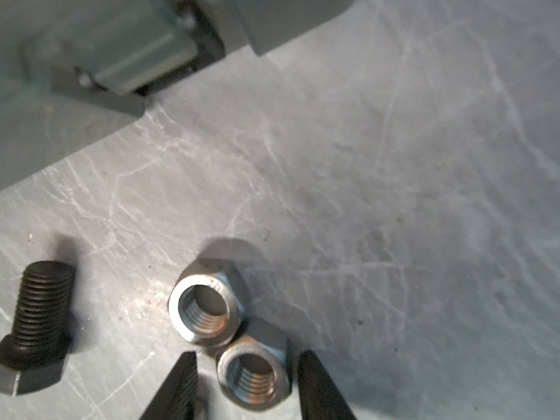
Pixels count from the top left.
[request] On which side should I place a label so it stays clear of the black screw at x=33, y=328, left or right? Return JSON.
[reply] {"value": "right"}
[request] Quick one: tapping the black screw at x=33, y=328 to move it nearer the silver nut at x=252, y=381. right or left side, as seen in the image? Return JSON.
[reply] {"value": "left"}
